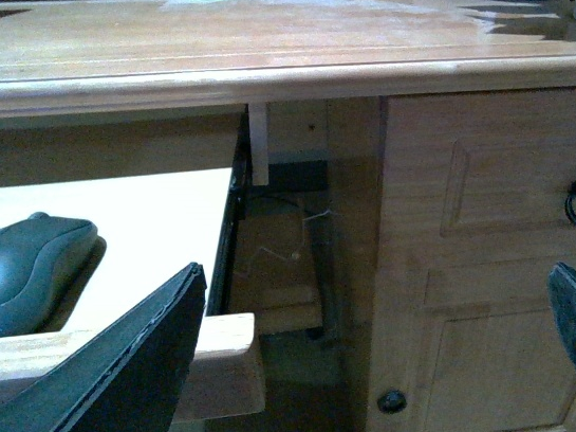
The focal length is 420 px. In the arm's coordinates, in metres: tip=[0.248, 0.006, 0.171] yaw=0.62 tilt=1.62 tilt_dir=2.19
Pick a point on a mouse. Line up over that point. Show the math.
Mouse: pixel (37, 265)
Where the gripper would land: (371, 332)
Gap right in the image ~ -0.158 m
Gap up in the image ~ 0.085 m
Image right, in the arm's axes = (cos(yaw), sin(yaw)) = (cos(0.62), sin(0.62)) = (0.814, 0.581)
Image up, in the arm's axes = (-sin(yaw), cos(yaw)) = (-0.581, 0.814)
Move = gap right * image right + gap up * image up = -0.158 * (0.814, 0.581) + 0.085 * (-0.581, 0.814) = (-0.178, -0.023) m
Goal = tip + move = (0.248, 0.006) + (-0.178, -0.023) = (0.070, -0.017) m
Length of the move = sqrt((-0.178)**2 + (-0.023)**2) = 0.179 m
Already lined up (within 0.02 m)? 0.179 >= 0.02, so no
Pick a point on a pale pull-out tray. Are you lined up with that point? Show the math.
Pale pull-out tray: pixel (138, 233)
Where the gripper would land: (371, 332)
Gap right in the image ~ -0.139 m
Gap up in the image ~ 0.143 m
Image right, in the arm's axes = (cos(yaw), sin(yaw)) = (cos(0.62), sin(0.62)) = (0.814, 0.581)
Image up, in the arm's axes = (-sin(yaw), cos(yaw)) = (-0.581, 0.814)
Move = gap right * image right + gap up * image up = -0.139 * (0.814, 0.581) + 0.143 * (-0.581, 0.814) = (-0.196, 0.036) m
Goal = tip + move = (0.248, 0.006) + (-0.196, 0.036) = (0.052, 0.042) m
Length of the move = sqrt((-0.196)**2 + 0.036**2) = 0.199 m
Lined up (within 0.02 m)? 0.199 >= 0.02, so no
